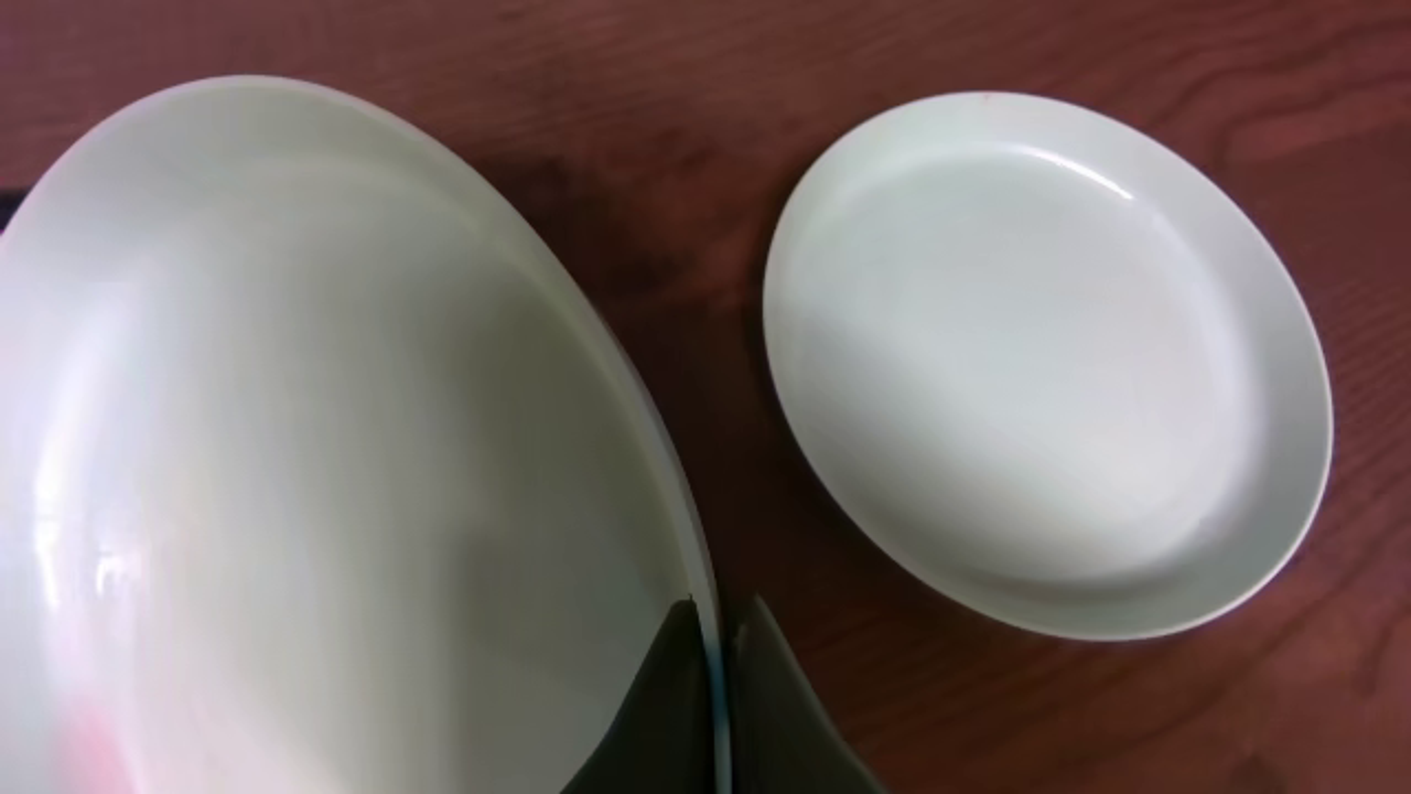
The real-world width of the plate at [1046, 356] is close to 189 mm.
